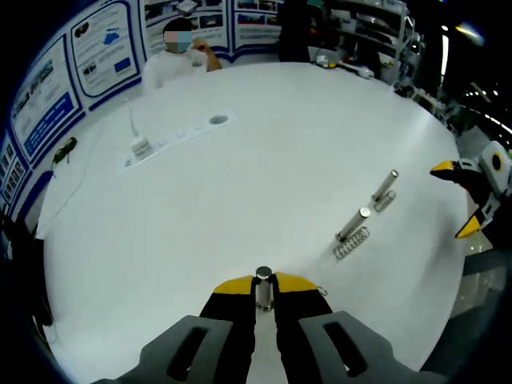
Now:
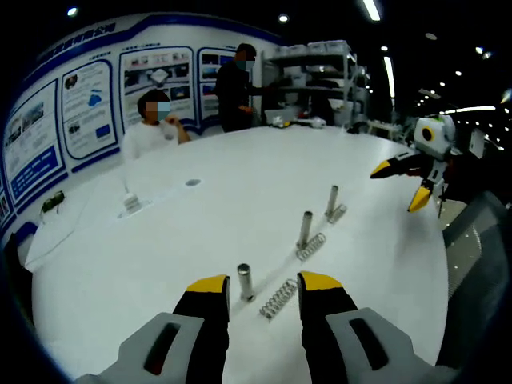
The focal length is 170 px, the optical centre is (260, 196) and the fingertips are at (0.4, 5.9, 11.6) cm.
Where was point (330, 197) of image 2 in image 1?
[385, 182]
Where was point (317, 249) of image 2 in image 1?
[357, 246]
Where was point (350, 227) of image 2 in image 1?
[393, 220]
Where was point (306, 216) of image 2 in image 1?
[361, 214]
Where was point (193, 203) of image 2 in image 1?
[216, 147]
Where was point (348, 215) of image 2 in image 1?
[394, 205]
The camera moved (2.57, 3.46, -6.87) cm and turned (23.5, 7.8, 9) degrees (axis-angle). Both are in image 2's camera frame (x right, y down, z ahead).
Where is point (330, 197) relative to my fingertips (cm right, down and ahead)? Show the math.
In image 1: (385, 182)
Lens distortion: too large to triangulate
Estimated depth ≈ 27.3 cm
Right of the camera ≈ 12.0 cm
Down from the camera ≈ 0.1 cm
Offset = (right, down, depth) - fingertips = (12.0, 0.1, 27.3) - (0.4, 5.9, 11.6) = (11.6, -5.8, 15.7) cm
Between the fingers? no
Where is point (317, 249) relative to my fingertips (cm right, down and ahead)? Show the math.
In image 1: (357, 246)
Lens distortion: noticeable, but triangulation still works here
Without the rotation = (357, 246) rotated by (-23.5, -7.8, -9) degrees = (358, 311)
Parallax in y = 311 - 249 = 62 px
Pixels from centre = 311 - 196 = 115 px
Depth = (focal length · move down - pixels from centre · move ahead) / parallax = (170 · 3.46 - 115 · (-6.87)) / 62 = (588.2 - (-790.05)) / 62 = 1378.25 / 62 = 22.2 cm
Right of the camera ≈ 8.0 cm
Down from the camera ≈ 7.5 cm
Offset = (right, down, depth) - fingertips = (8.0, 7.5, 22.2) - (0.4, 5.9, 11.6) = (7.6, 1.6, 10.6) cm
Between the fingers? no
